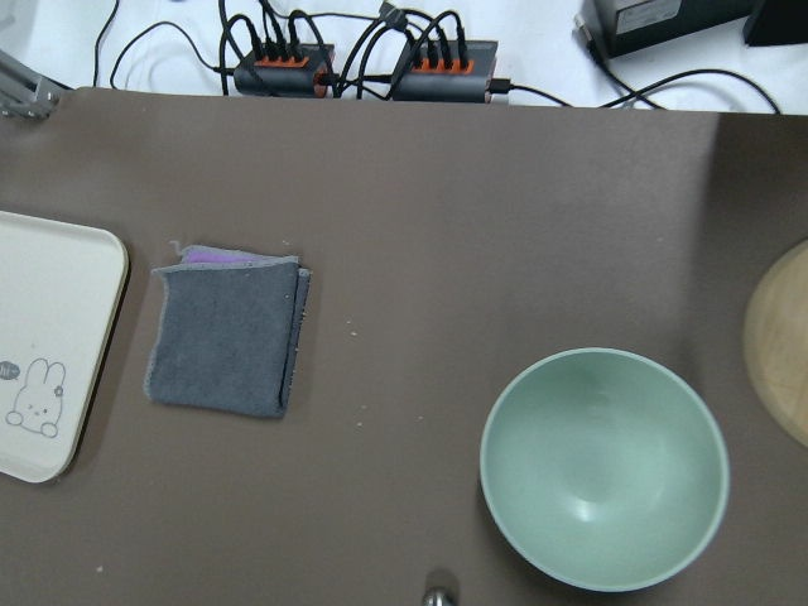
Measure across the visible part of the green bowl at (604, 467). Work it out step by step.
Physical span ≈ 13.3 cm
Opposite edges: (481, 470), (727, 470)
Span in the image = 727 − 481 = 246 px
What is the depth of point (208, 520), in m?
0.449
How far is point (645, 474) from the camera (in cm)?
36.8
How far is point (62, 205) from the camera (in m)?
0.545
